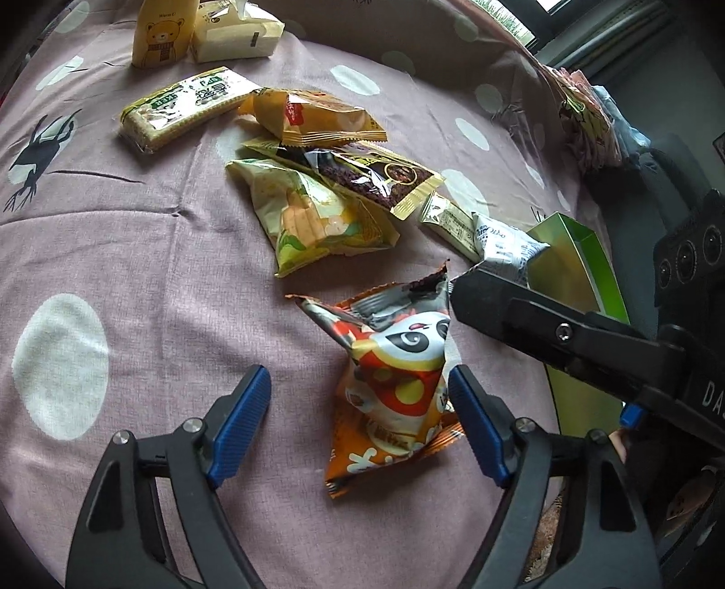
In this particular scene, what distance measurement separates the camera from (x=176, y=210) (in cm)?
12.3

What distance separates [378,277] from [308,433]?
9.8 centimetres

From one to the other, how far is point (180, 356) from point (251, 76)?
10.01 inches

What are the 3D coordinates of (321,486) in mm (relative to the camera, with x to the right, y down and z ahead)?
(-20, 89, 106)

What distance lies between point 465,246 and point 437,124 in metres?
0.203

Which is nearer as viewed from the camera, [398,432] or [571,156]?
[398,432]

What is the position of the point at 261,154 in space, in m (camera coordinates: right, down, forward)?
(-0.067, -0.093, 0.157)

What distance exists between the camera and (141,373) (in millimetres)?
90

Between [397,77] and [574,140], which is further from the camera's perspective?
[574,140]

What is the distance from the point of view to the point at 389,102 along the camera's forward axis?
27.1 centimetres

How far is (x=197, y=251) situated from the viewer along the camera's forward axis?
0.124 metres

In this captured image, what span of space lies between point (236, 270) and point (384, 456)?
4.36 inches

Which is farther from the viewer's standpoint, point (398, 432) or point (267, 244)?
point (267, 244)

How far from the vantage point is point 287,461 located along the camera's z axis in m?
0.106

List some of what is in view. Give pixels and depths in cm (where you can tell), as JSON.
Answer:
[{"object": "cracker sleeve", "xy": [181, 106], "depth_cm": 12.6}, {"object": "yellow bear bottle", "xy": [161, 33]}, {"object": "tissue pack", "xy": [236, 38]}, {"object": "orange panda snack bag", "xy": [394, 389], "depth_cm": 9.4}, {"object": "mauve cloth", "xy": [150, 253], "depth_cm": 11.0}]

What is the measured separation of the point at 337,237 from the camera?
140 mm

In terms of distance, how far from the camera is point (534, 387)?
200mm

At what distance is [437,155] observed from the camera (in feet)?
0.869
